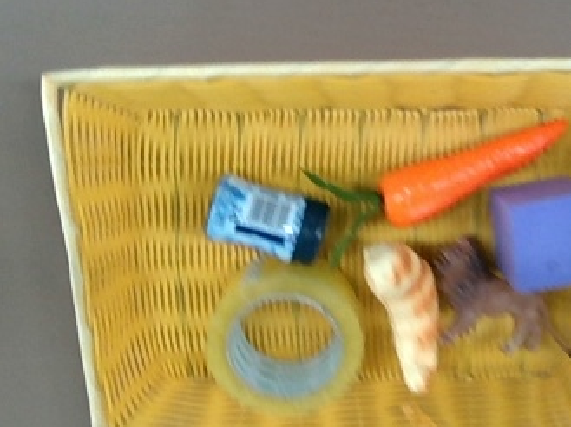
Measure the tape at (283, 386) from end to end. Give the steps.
Physical size ≈ 10.8 cm
Endpoints: (210, 327), (364, 348)
Size in the image = √((364 - 210)² + (348 - 327)²) = 155 px
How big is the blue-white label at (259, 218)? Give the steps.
Physical size ≈ 6.0 cm
Endpoints: (213, 204), (299, 230)
Size in the image = √((299 - 213)² + (230 - 204)²) = 90 px
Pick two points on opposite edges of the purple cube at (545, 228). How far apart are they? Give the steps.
Physical size ≈ 7.5 cm
Endpoints: (539, 180), (554, 288)
Size in the image = √((554 - 539)² + (288 - 180)²) = 109 px
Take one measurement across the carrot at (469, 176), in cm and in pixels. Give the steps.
Physical size ≈ 11.2 cm
Endpoints: (384, 203), (538, 155)
Size in the image = √((538 - 384)² + (203 - 155)²) = 161 px
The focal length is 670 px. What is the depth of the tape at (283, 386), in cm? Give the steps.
Depth = focal length × physical size / size in the image = 670 × 10.8 / 155 = 46.7 cm
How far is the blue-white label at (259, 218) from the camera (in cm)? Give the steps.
Depth = focal length × physical size / size in the image = 670 × 6.0 / 90 = 44.7 cm
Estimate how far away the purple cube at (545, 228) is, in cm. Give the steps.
Depth = focal length × physical size / size in the image = 670 × 7.5 / 109 = 46.1 cm
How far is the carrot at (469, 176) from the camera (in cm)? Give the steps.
Depth = focal length × physical size / size in the image = 670 × 11.2 / 161 = 46.6 cm
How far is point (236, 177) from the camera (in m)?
0.468
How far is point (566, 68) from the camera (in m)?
0.410
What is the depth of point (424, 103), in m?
0.459
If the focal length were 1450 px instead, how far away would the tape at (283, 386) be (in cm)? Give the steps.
Depth = focal length × physical size / size in the image = 1450 × 10.8 / 155 = 101.0 cm
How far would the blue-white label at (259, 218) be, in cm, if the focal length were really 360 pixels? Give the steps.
Depth = focal length × physical size / size in the image = 360 × 6.0 / 90 = 24.0 cm
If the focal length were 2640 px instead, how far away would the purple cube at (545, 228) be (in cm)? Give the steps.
Depth = focal length × physical size / size in the image = 2640 × 7.5 / 109 = 181.7 cm
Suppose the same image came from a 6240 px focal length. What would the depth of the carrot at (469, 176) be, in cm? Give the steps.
Depth = focal length × physical size / size in the image = 6240 × 11.2 / 161 = 434.1 cm
